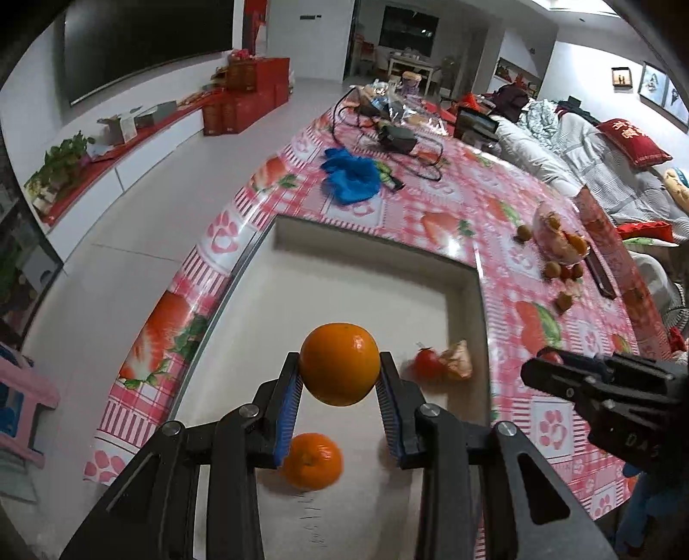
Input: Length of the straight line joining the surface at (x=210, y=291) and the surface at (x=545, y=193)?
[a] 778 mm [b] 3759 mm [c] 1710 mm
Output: a
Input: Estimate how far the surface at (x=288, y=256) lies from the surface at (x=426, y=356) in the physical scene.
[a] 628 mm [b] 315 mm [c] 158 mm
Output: c
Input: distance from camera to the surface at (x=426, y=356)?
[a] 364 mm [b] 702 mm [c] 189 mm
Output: c
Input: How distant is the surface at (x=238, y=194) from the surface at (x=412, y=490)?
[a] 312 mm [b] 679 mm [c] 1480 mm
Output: a
